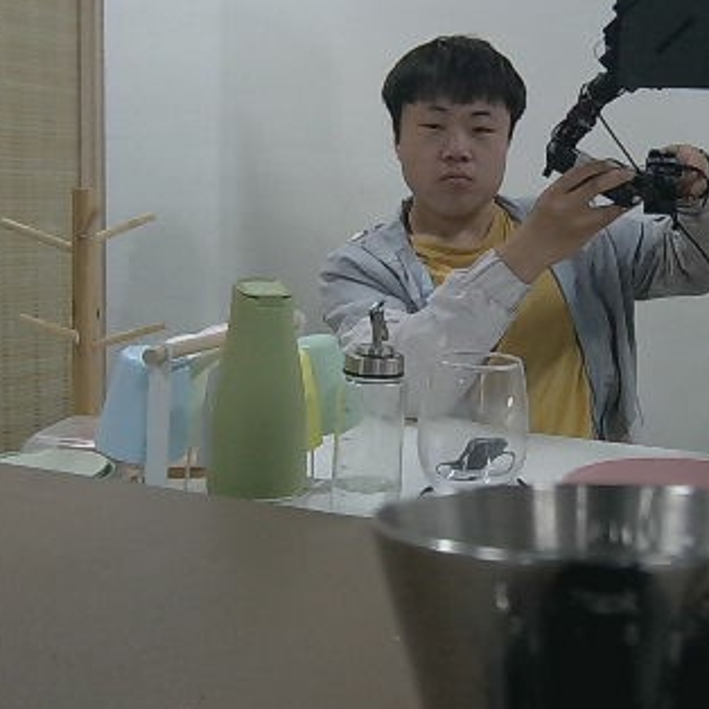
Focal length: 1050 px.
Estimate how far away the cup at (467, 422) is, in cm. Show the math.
Physical size ~ 7.2 cm
Opposite edges: (418, 422), (527, 422)
Size in pixels = 527 - 418 = 109 px
Depth = focal length * physical size / size in pixels = 1050 * 7.2 / 109 = 69.4 cm
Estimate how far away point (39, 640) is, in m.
0.465
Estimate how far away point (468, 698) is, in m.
0.230
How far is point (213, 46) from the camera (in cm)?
269.0
